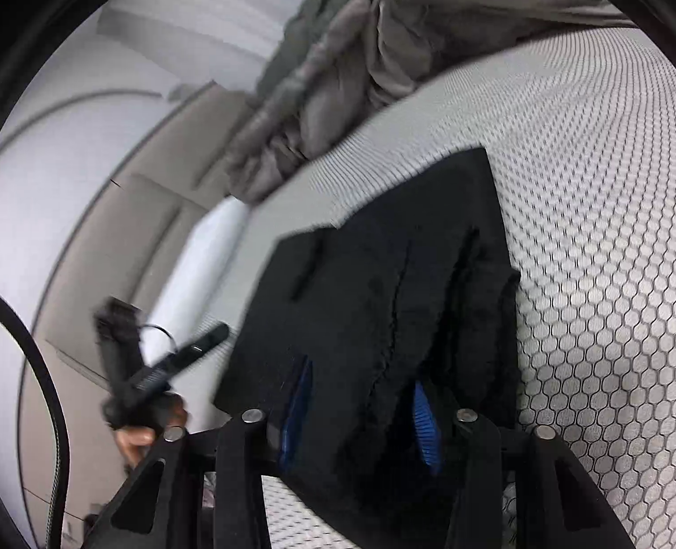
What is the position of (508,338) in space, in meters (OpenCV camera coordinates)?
(0.098, 0.036, 0.132)

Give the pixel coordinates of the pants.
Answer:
[388,293]

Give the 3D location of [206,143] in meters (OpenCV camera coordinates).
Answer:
(-0.727, -0.728, 1.254)

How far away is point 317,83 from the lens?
47.3cm

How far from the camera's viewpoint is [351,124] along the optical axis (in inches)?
22.42

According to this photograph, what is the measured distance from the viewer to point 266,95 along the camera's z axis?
19.88 inches

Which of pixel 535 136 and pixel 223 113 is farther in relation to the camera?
pixel 223 113

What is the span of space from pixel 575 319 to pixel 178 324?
864 mm

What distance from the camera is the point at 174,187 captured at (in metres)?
1.087

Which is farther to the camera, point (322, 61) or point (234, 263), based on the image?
point (234, 263)

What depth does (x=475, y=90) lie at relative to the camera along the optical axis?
0.981ft

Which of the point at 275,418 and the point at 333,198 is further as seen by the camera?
the point at 333,198

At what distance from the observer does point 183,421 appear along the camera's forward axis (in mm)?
202

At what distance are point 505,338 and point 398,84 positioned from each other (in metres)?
0.544

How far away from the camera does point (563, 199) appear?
146 mm

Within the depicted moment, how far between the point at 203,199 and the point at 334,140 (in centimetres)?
87.9

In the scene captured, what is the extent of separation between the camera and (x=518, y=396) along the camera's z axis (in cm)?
12.0

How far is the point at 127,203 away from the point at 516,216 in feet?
4.376
